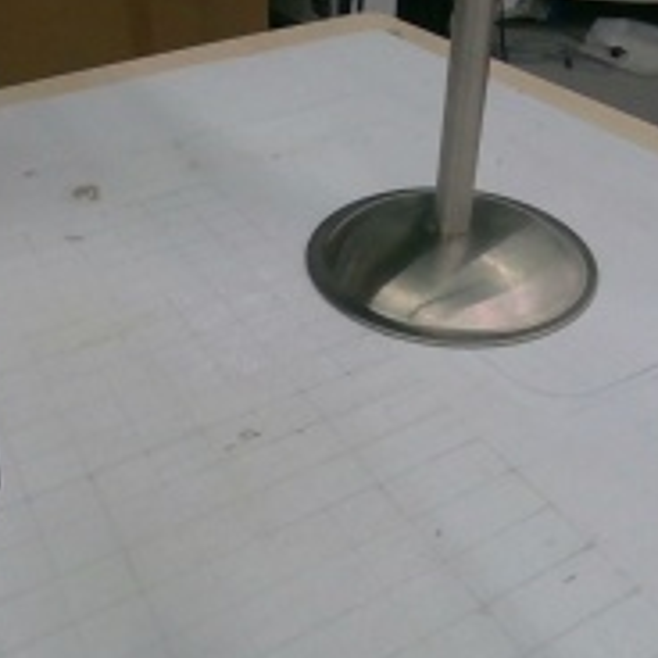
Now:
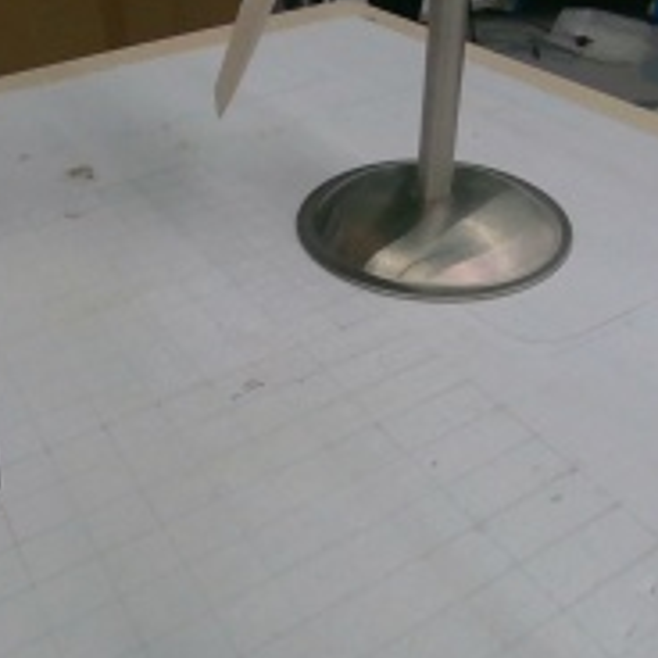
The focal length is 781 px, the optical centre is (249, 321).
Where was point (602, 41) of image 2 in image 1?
[636, 52]
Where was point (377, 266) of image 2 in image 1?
[387, 305]
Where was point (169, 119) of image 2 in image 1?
[181, 136]
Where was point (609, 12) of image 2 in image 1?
[645, 23]
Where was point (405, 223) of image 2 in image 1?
[421, 258]
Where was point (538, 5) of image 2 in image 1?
[571, 14]
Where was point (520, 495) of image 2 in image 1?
[530, 573]
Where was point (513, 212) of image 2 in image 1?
[535, 250]
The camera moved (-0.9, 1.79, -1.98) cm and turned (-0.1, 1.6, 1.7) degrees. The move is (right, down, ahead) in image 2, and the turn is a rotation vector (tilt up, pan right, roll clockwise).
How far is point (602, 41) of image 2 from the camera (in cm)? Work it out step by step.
Same point in image 1: (636, 52)
Lens distortion: small
Without the rotation = (636, 52) rotated by (0.1, -1.6, -1.7) degrees = (601, 43)
Disparity in y = 43 - 41 = 2 px, too small to triangulate
Estimated depth ≈ 275.4 cm
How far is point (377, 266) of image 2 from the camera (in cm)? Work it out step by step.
Same point in image 1: (387, 305)
Lens distortion: small
Without the rotation = (387, 305) rotated by (0.1, -1.6, -1.7) degrees = (364, 300)
Disparity in y = 300 - 266 = 34 px
Pixels from centre = 300 - 321 = -21 px
Depth = (focal length * move down - pixels from centre * move ahead) / disparity = (781 * 1.79 - (-21) * (-1.98)) / 34 = (1397.99 - 41.58) / 34 = 1356.41 / 34 = 39.9 cm
